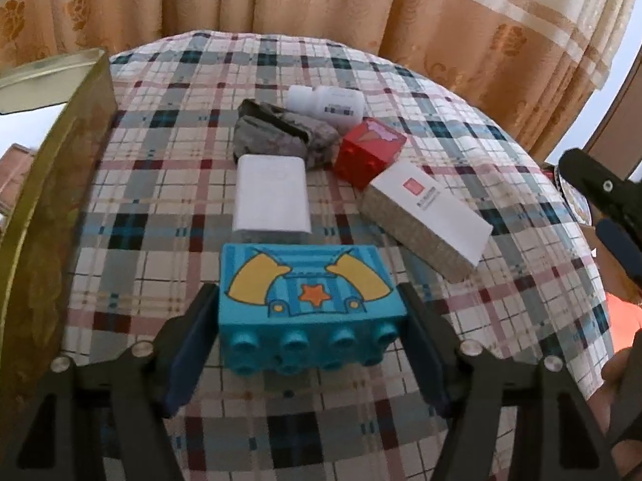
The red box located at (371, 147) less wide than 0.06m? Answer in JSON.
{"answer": true}
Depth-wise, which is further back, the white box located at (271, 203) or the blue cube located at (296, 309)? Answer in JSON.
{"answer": "white box"}
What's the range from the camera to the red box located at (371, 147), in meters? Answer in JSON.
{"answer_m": 0.180}
